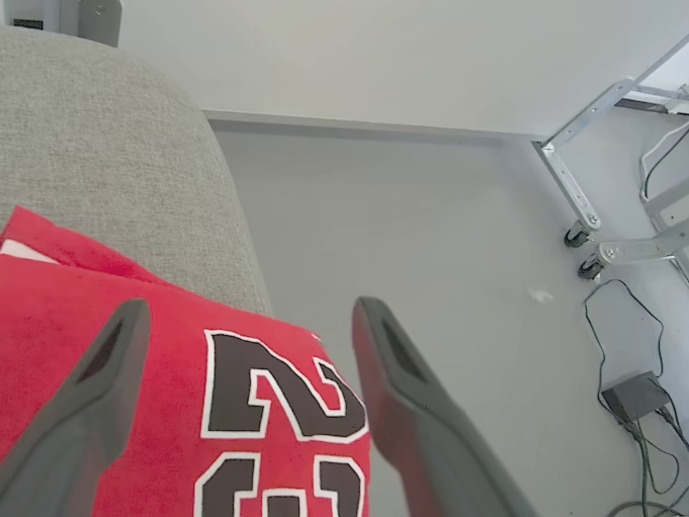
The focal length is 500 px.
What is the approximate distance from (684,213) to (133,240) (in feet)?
2.317

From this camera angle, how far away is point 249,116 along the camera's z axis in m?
0.735

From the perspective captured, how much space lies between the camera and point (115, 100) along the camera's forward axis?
307 mm

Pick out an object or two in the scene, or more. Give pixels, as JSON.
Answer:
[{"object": "floor", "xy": [452, 248]}]

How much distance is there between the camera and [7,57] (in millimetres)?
293

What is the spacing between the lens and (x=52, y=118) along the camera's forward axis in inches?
11.72

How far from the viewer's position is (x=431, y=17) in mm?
701

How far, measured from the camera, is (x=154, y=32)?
56.6 centimetres

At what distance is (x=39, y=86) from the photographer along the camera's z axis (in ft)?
0.989

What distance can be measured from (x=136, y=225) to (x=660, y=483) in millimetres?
803

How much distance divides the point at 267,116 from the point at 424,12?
10.16 inches

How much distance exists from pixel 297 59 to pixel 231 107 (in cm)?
11.9

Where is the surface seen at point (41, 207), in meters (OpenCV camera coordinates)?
(-0.173, -0.028, 0.261)

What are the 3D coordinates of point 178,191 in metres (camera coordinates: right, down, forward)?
(-0.107, -0.043, 0.311)

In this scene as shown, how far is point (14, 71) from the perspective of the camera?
11.71 inches
